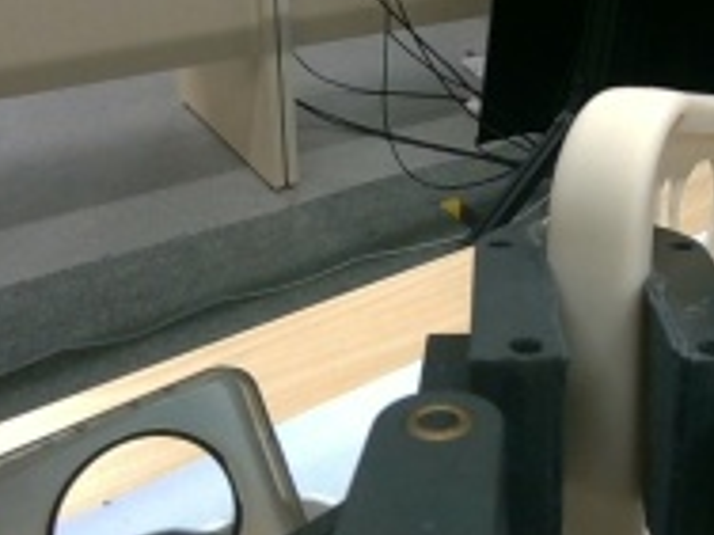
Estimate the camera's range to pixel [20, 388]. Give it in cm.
around 145.9 cm
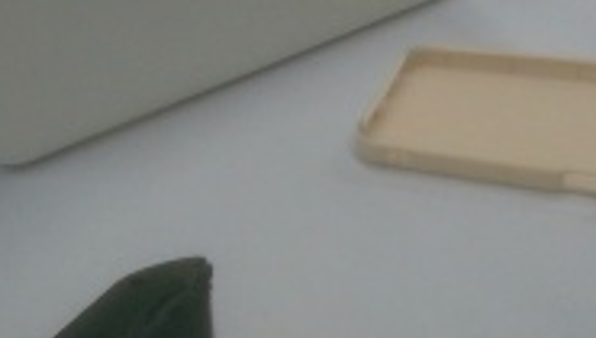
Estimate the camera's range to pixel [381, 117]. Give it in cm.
around 31.8 cm
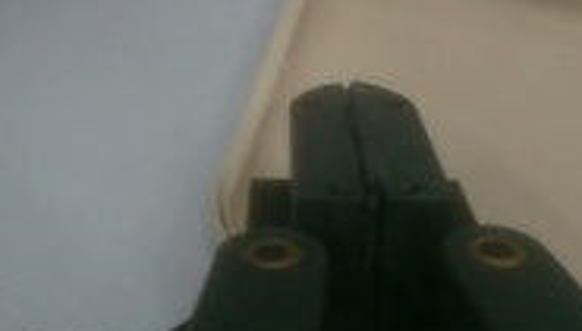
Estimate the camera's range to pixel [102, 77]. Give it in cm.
around 14.4 cm
